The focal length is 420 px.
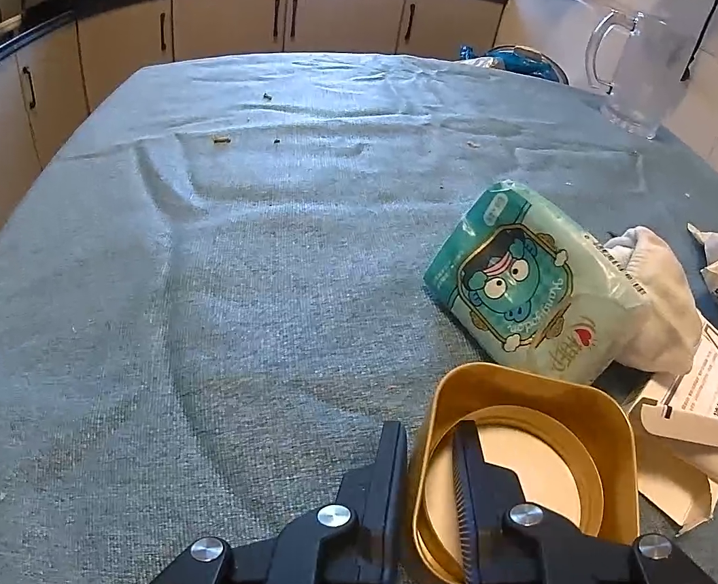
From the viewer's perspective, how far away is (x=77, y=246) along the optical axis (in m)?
0.182

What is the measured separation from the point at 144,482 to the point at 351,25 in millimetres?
1390

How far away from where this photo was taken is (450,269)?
0.163 metres

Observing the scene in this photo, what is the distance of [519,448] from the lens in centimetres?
11.4

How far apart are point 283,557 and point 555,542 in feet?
0.168

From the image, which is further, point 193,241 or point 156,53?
point 156,53

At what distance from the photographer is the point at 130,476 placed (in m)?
0.110

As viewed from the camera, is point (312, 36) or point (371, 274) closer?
point (371, 274)

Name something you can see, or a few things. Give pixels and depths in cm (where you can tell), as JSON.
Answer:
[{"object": "glass pitcher", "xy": [637, 70]}, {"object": "teal tissue pack", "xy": [515, 287], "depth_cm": 14.2}, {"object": "grey-green tablecloth", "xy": [228, 315], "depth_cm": 15.9}, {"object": "flattened white carton", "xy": [697, 409]}, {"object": "crumpled white tissue", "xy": [657, 295], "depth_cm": 12.2}, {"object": "yellow tub", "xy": [536, 393], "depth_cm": 11.7}]

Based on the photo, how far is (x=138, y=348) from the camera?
0.474 feet

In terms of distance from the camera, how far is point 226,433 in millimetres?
125

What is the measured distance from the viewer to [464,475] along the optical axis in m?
0.088

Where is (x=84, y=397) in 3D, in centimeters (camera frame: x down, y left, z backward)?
(3.5, 10.4, -12.7)

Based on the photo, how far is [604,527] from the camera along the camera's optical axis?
3.58 inches

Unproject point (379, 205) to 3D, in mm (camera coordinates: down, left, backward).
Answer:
(-46, -10, -218)

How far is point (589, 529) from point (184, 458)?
0.411 ft

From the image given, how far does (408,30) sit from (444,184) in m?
1.239
